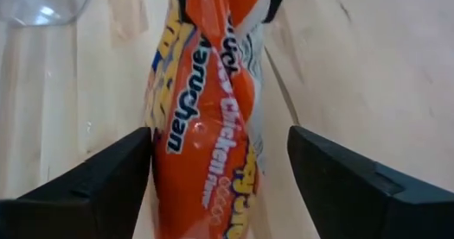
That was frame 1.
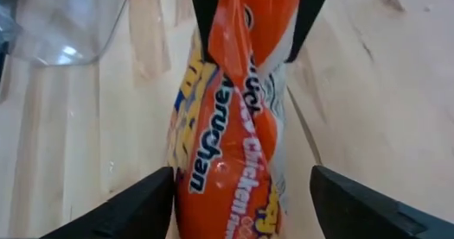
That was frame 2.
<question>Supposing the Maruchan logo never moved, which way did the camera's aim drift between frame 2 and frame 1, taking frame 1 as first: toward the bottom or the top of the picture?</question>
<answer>The top</answer>
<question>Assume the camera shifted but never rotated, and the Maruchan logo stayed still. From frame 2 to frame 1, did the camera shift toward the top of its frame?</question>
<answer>No</answer>
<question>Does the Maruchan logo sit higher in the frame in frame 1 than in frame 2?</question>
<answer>Yes</answer>
